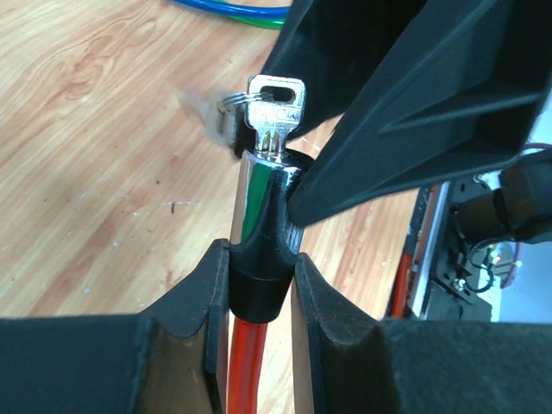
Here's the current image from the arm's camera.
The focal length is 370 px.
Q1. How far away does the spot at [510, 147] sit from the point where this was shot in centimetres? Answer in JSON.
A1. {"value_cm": 12.4}

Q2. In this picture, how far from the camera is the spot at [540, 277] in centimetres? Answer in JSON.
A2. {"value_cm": 54.2}

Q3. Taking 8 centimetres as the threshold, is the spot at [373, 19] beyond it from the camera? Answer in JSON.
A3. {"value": true}

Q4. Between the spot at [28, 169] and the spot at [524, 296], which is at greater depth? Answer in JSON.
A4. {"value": "spot at [524, 296]"}

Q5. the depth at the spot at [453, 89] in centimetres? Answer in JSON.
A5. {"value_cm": 11.1}

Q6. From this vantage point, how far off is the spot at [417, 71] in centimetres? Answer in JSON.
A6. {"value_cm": 9.6}

